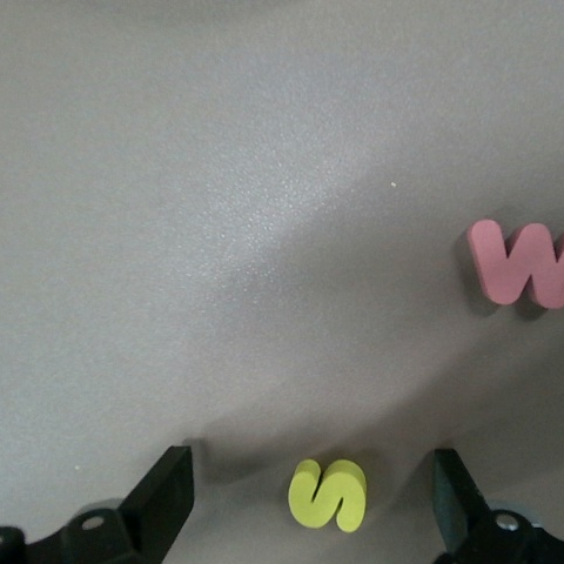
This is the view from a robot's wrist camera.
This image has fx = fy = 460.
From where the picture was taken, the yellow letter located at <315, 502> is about 14 centimeters away.
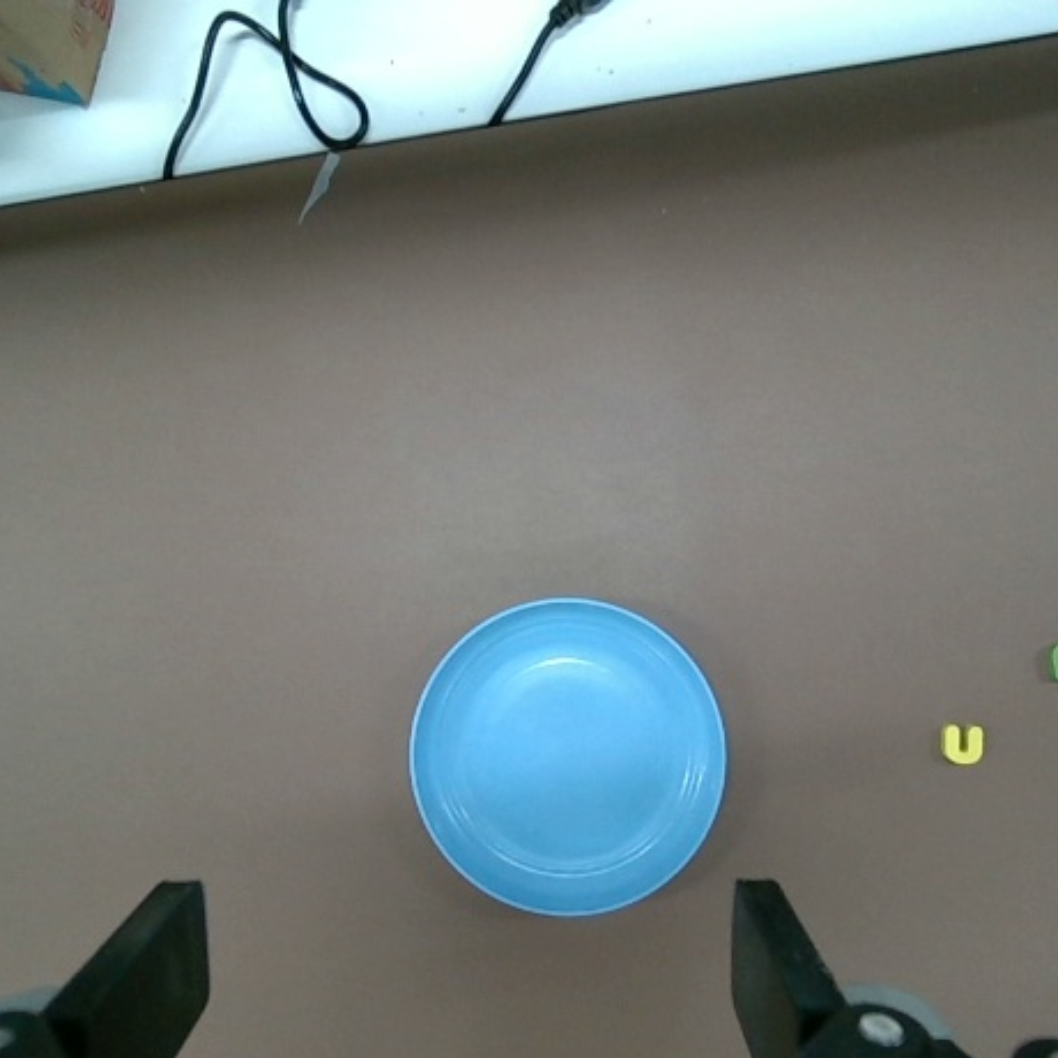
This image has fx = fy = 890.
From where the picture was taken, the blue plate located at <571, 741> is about 58 centimeters away.
